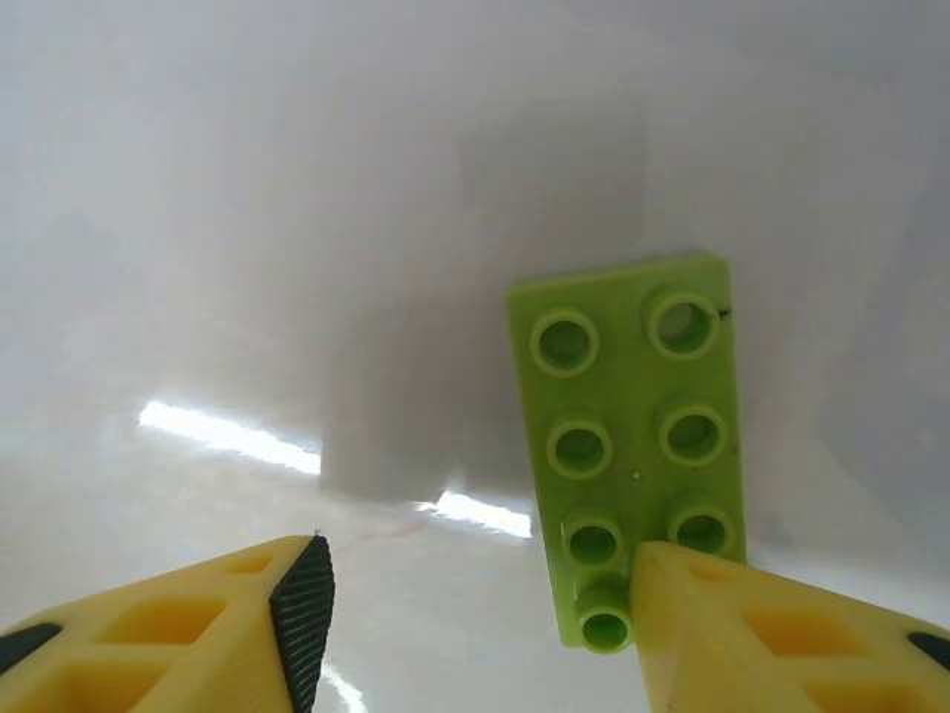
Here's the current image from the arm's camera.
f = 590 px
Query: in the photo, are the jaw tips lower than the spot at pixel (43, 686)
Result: No.
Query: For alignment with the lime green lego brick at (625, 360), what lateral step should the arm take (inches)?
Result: About 0.8 in right, I think.
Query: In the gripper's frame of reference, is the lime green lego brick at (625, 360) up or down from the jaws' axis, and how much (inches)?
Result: It's 1.3 in up.
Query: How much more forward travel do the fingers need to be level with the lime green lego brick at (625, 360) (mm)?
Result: Approx. 9 mm.
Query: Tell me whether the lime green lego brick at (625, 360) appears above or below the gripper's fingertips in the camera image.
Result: The lime green lego brick at (625, 360) appears above the gripper's fingertips in the camera image.
